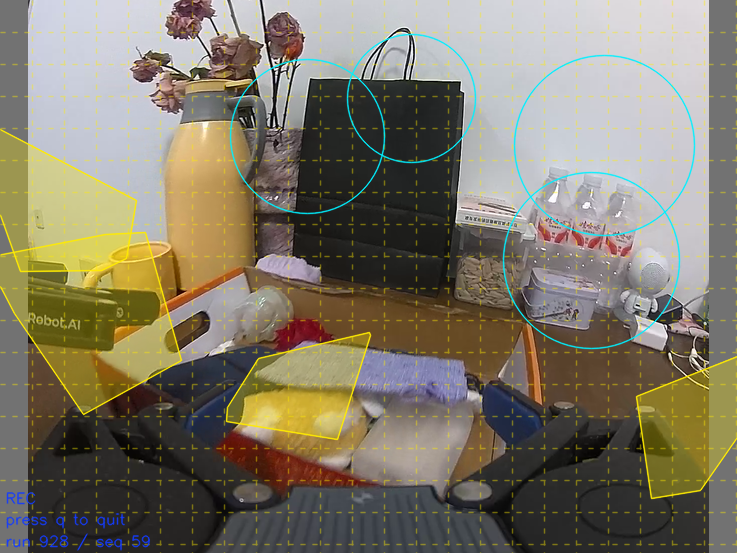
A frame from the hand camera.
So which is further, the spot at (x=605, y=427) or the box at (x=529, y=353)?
the box at (x=529, y=353)
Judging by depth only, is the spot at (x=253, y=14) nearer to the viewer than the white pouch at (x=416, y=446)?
no
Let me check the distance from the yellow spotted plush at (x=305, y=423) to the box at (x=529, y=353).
19.1 centimetres
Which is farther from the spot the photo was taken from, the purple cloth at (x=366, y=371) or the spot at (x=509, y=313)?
the spot at (x=509, y=313)
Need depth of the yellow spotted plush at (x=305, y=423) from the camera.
22.4 centimetres
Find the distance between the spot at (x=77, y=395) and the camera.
27.3 centimetres
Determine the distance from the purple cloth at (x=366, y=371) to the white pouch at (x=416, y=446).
6.3 centimetres
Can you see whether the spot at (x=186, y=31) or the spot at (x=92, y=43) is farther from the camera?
the spot at (x=92, y=43)
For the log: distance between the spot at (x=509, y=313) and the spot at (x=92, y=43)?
137.8 centimetres
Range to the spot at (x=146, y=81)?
57.0 centimetres
